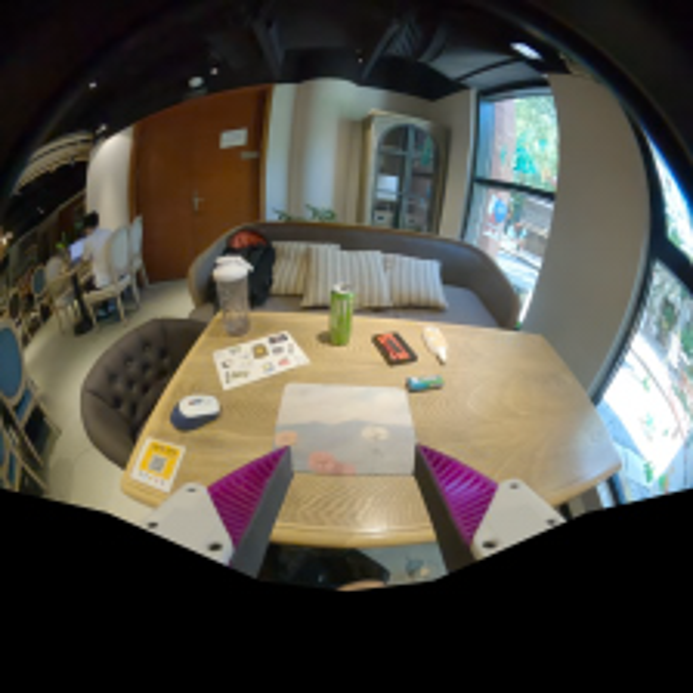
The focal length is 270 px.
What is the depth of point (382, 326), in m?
0.804
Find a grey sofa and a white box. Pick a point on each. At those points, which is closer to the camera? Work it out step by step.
Grey sofa: pixel (363, 239), depth ≈ 163.5 cm
White box: pixel (348, 425), depth ≈ 49.6 cm
Comparison: 49.6 < 163.5
Closer: white box
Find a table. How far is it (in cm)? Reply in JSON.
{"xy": [512, 397], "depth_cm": 57.5}
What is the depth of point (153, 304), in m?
2.386
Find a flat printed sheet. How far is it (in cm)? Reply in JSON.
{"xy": [261, 357], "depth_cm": 64.4}
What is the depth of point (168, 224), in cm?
259.9
